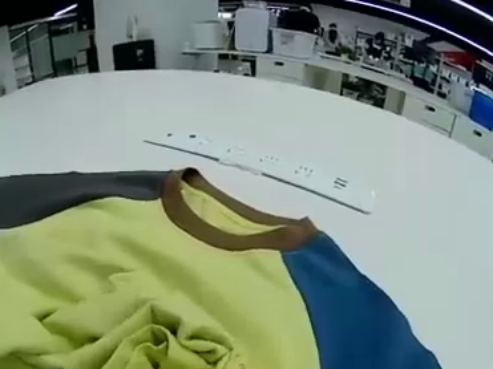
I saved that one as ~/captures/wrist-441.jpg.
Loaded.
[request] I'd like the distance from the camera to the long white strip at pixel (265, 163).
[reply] That's 32.5 centimetres.
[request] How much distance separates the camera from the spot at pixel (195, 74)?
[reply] Roughly 89.0 centimetres from the viewpoint.
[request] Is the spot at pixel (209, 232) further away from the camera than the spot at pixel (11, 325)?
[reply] Yes
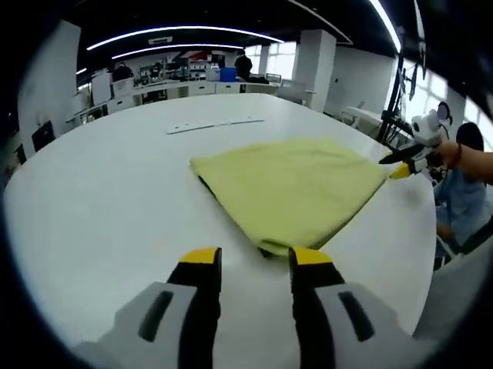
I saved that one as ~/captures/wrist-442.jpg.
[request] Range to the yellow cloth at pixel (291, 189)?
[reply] 21.4 centimetres from the camera.
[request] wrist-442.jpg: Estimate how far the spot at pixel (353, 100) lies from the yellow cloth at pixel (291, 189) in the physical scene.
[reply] I'd say 507.6 centimetres.
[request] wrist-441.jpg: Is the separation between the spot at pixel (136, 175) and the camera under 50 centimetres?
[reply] Yes
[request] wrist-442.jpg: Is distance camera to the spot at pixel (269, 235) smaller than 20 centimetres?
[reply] Yes
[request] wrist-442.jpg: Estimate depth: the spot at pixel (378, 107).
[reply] 312.2 centimetres or so.
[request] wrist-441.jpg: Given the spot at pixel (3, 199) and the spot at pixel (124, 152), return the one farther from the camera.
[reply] The spot at pixel (124, 152) is further away.
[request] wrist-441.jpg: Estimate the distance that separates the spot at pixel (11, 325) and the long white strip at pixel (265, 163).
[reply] About 28.8 centimetres, straight-line.
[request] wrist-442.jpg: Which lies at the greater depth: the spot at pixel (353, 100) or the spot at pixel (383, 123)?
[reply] I think the spot at pixel (353, 100).
